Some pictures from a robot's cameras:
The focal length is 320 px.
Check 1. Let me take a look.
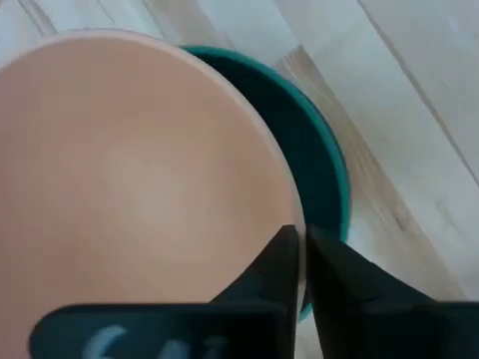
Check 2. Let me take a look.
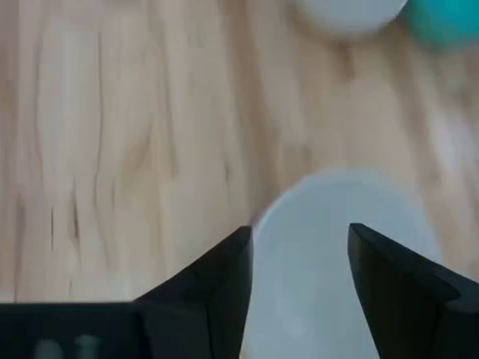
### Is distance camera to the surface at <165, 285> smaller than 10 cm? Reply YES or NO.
YES

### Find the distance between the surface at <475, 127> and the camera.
Relative to the camera, the surface at <475, 127> sits at a depth of 42.4 cm.

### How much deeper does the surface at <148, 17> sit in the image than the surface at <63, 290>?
Taking the surface at <63, 290> as the reference, the surface at <148, 17> is farther away by 9.0 cm.

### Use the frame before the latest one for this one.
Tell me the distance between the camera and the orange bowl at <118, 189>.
The camera is separated from the orange bowl at <118, 189> by 14.5 cm.

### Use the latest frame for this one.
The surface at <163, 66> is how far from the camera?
The surface at <163, 66> has a depth from the camera of 38.8 cm.

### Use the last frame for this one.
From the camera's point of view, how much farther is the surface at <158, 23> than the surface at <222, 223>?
The front-to-back separation from the surface at <222, 223> back to the surface at <158, 23> is 5.6 cm.

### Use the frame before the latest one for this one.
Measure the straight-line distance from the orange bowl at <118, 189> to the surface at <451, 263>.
The distance of the orange bowl at <118, 189> from the surface at <451, 263> is about 20.9 cm.

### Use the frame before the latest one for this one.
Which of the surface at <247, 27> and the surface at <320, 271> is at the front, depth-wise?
Of the surface at <247, 27> and the surface at <320, 271>, the lower depth value goes to the surface at <320, 271>.

